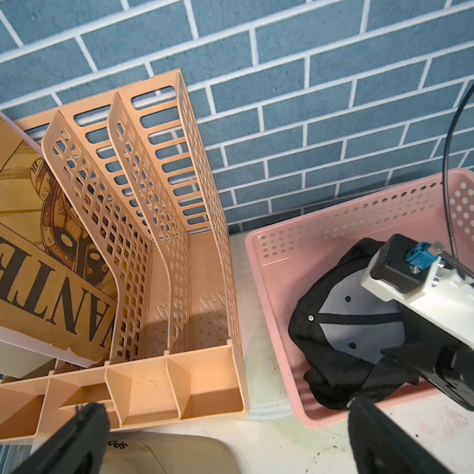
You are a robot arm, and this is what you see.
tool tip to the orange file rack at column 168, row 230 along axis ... 12.8in
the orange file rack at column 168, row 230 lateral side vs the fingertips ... Left
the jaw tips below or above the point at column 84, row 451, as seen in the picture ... Above
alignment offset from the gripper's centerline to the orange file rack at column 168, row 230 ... 3.7in left, then 2.7in down
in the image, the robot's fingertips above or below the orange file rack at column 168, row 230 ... Below
